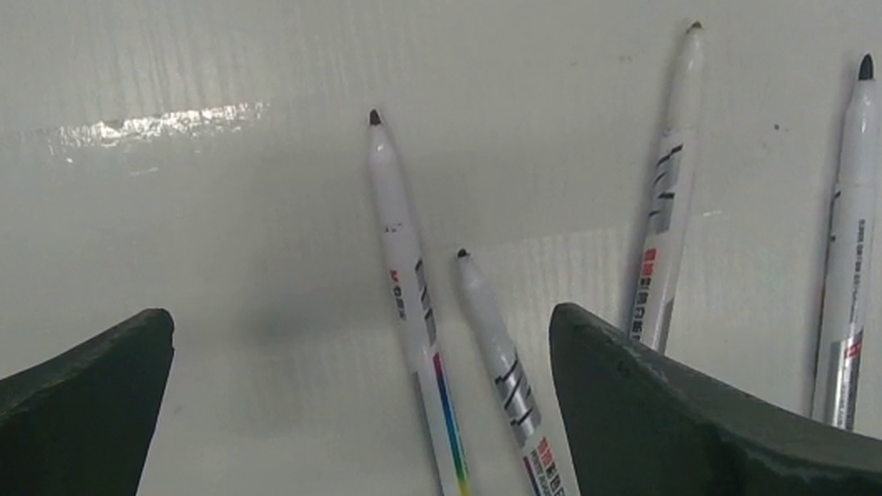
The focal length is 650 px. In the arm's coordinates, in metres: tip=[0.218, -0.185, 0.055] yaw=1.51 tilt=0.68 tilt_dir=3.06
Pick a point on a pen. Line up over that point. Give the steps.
Pen: pixel (403, 251)
Going straight down, the gripper lands at: (361, 277)
Offset right in the picture ~ 0.013 m
Offset up in the picture ~ 0.008 m
Picture right, in the arm's axes = (cos(yaw), sin(yaw)) = (cos(1.51), sin(1.51)) = (0.061, 0.998)
Picture up, in the arm's axes = (-sin(yaw), cos(yaw)) = (-0.998, 0.061)
Move = offset right * picture right + offset up * picture up = 0.013 * (0.061, 0.998) + 0.008 * (-0.998, 0.061) = (-0.007, 0.013) m
New position = tip + move = (0.218, -0.185) + (-0.007, 0.013) = (0.211, -0.172) m
Distance to move = sqrt((-0.007)**2 + 0.013**2) = 0.015 m
Lined up already (within 0.02 m)? 0.015 < 0.02, so yes
